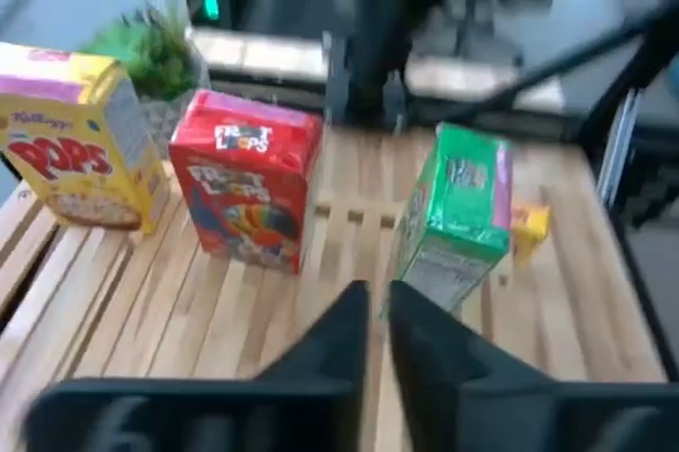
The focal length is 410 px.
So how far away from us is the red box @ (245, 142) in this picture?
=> 20.6 cm from the camera.
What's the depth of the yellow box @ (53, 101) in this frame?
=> Somewhere near 20.7 cm.
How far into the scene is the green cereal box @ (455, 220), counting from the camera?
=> Close to 19.4 cm.
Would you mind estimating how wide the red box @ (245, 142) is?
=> About 7.6 cm, judging by the image.
